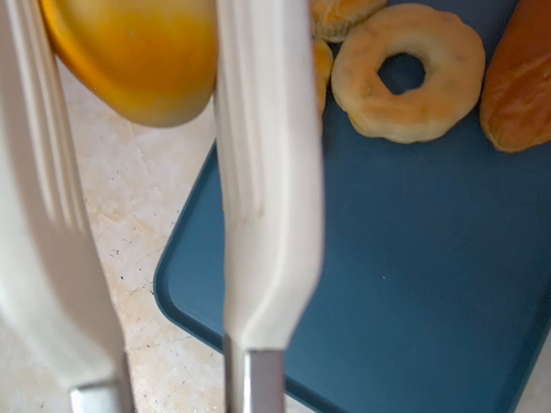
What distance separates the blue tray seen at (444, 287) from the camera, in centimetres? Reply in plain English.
Its depth is about 29.4 cm.
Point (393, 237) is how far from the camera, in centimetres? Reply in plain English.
I'd estimate 30.4 cm.
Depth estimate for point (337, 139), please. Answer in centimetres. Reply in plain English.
Point (337, 139) sits about 32.4 cm away.
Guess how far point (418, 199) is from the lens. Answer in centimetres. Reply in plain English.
31.1 cm.
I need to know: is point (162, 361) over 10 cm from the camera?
Yes
